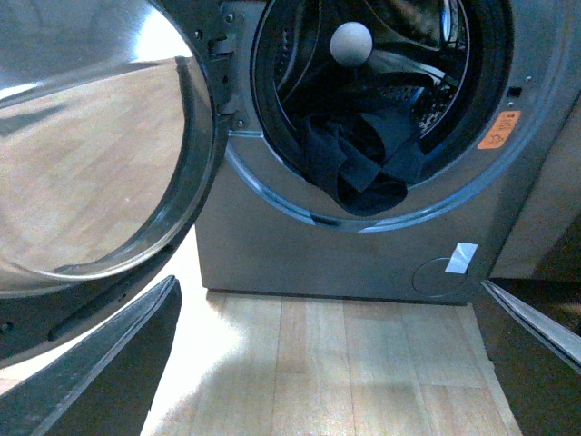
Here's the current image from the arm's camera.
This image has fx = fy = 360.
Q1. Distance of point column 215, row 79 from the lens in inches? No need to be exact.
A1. About 19 inches

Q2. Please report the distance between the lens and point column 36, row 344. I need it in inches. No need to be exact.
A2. About 11 inches

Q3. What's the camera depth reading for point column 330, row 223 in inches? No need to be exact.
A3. About 27 inches

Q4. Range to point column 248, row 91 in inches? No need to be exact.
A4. About 21 inches

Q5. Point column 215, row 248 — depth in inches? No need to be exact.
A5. About 27 inches

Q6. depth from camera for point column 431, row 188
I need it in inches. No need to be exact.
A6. About 25 inches

